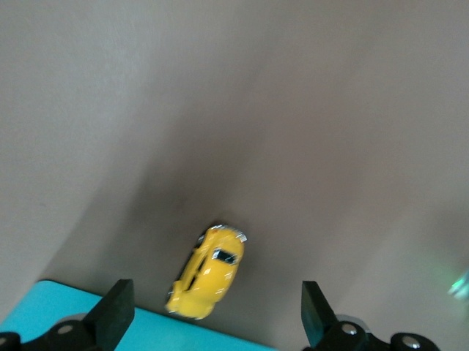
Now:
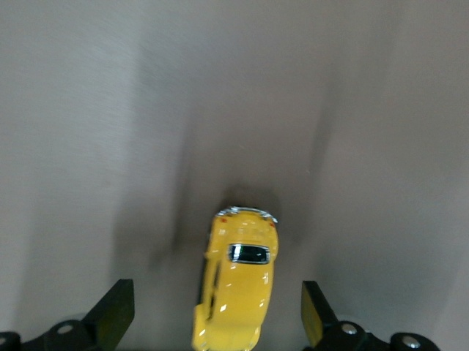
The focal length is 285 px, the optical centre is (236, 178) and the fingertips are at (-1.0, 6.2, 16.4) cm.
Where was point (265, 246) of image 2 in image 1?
[235, 254]
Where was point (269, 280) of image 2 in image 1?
[231, 275]
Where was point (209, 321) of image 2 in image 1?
[186, 291]
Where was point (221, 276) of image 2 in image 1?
[205, 265]
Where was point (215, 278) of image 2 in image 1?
[200, 266]
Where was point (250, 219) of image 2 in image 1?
[230, 235]
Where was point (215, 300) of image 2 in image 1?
[196, 279]
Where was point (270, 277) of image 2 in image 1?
[232, 274]
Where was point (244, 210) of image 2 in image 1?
[228, 228]
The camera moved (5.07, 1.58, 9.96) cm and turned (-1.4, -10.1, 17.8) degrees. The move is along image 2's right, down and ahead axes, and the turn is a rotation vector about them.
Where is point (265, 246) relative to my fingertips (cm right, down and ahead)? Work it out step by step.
Match in image 1: (235, 254)
Lens distortion: small
With the camera's turn undone = (235, 254) rotated by (1.4, 10.1, -17.8) degrees = (308, 237)
Shift in x = 308 − 265 = 43 px
Pixels from centre = 308 − 236 = 72 px
Depth = (focal length × move right − pixels from centre × move ahead) / shift = (285 × 5.07 − 72 × 9.96) / 43 = (1444.95 − 717.12) / 43 = 727.83 / 43 = 16.9 cm
Right of the camera = (x − centre x) × depth / focal length = (265 − 236) × 16.9 / 285 = 1.7 cm
Down from the camera = (y − centre y) × depth / focal length = (246 − 178) × 16.9 / 285 = 4.0 cm
From the fingertips = (right, down, depth) − fingertips = (1.7, 4.0, 16.9) − (-1.0, 6.2, 16.4) = (2.7, -2.2, 0.5) cm
Between the fingers? no
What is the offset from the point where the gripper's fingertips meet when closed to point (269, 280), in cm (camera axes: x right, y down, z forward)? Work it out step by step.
Match in image 1: (231, 275)
Lens distortion: small
With the camera's turn undone = (231, 275) rotated by (1.4, 10.1, -17.8) degrees = (310, 258)
Shift in x = 310 − 269 = 41 px
Pixels from centre = 310 − 236 = 74 px
Depth = (focal length × move right − pixels from centre × move ahead) / shift = (285 × 5.07 − 74 × 9.96) / 41 = (1444.95 − 737.04) / 41 = 707.91 / 41 = 17.3 cm
Right of the camera = (x − centre x) × depth / focal length = (269 − 236) × 17.3 / 285 = 2.0 cm
Down from the camera = (y − centre y) × depth / focal length = (280 − 178) × 17.3 / 285 = 6.2 cm
From the fingertips = (right, down, depth) − fingertips = (2.0, 6.2, 17.3) − (-1.0, 6.2, 16.4) = (3.0, 0.0, 0.9) cm
Between the fingers? maybe
